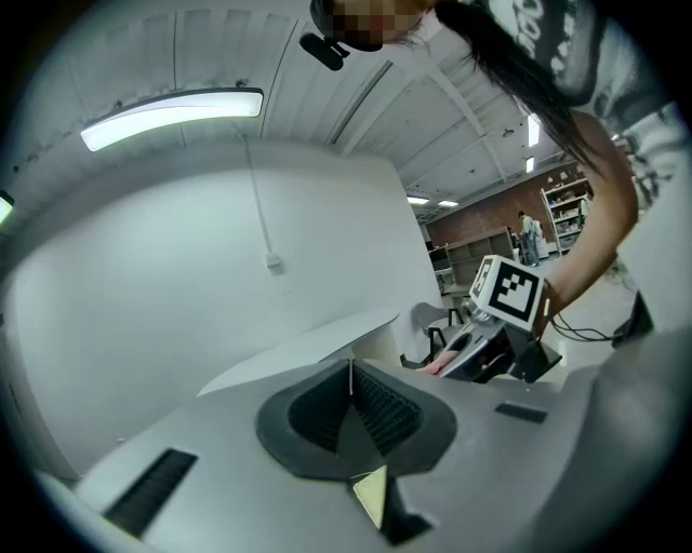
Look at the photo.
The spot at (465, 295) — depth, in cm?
186.7 cm
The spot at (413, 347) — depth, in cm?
170.6 cm
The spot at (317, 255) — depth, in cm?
132.3 cm
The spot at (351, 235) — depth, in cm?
153.2 cm
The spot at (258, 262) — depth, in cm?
108.7 cm
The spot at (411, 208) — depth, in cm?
215.1 cm
